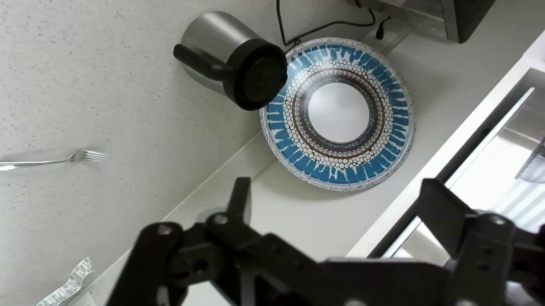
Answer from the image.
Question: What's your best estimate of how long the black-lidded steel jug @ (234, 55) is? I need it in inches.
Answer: Roughly 8.5in at its longest.

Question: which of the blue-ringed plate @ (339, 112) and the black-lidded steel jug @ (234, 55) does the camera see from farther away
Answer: Looks like the blue-ringed plate.

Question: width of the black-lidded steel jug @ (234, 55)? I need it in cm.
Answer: The black-lidded steel jug @ (234, 55): about 13.0cm.

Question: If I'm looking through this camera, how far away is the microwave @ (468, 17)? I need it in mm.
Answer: That's 694mm.

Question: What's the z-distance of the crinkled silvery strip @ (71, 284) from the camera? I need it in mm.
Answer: Looks like 723mm.

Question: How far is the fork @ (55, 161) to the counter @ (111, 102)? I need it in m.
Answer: That's roughly 0.147m.

